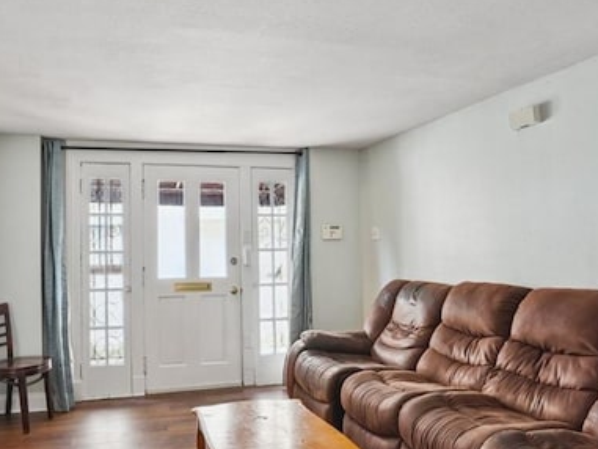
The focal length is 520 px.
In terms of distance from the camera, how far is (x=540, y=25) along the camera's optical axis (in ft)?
8.36

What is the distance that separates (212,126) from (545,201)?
7.73 ft

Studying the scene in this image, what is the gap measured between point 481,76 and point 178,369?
337cm

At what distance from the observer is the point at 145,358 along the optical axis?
4.52 meters

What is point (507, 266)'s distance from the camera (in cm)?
354

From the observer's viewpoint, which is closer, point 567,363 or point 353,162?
point 567,363

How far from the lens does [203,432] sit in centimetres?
249

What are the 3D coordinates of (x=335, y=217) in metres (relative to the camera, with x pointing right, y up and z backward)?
(0.34, 0.06, -5.20)

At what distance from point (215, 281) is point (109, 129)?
1.65 meters

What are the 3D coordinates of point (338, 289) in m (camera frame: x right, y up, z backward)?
(0.37, -0.65, -5.17)

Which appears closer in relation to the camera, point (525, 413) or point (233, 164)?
point (525, 413)

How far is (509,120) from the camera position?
353cm

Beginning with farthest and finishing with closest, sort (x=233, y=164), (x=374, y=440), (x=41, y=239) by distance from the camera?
(x=233, y=164)
(x=41, y=239)
(x=374, y=440)

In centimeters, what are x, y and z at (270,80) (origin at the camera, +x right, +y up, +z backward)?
(-18, 83, -309)

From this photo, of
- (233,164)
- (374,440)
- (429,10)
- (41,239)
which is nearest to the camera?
(429,10)

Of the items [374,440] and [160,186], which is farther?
[160,186]

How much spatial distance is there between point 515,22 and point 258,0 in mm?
1175

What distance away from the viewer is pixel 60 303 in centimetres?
410

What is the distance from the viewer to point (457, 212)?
4.01 metres

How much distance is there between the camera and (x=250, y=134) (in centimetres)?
442

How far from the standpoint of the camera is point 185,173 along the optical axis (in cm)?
475

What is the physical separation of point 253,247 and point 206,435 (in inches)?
107

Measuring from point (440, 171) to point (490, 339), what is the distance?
150 cm
